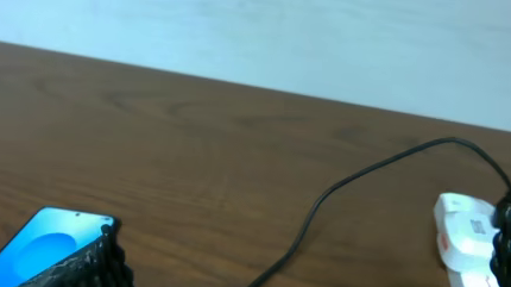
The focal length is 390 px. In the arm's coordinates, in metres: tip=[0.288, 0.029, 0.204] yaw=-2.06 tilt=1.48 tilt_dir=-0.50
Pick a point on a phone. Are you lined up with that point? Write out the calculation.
Phone: at (61, 230)
Going straight down, the gripper lands: below the image
Error right in the image ≈ -0.187 m
Error up in the image ≈ 0.177 m
Image right, in the arm's axes = (cos(yaw), sin(yaw)) = (cos(-2.06), sin(-2.06)) = (-0.470, -0.883)
Image up, in the arm's axes = (-sin(yaw), cos(yaw)) = (0.883, -0.470)
Move = error right × image right + error up × image up = -0.187 × (-0.470, -0.883) + 0.177 × (0.883, -0.470) = (0.244, 0.082) m
Target = tip + move = (0.288, 0.029) + (0.244, 0.082) = (0.532, 0.111) m
Length of the move = √(0.244² + 0.082²) = 0.257 m
Lined up (within 0.02 m)? 0.257 ≥ 0.02, so no
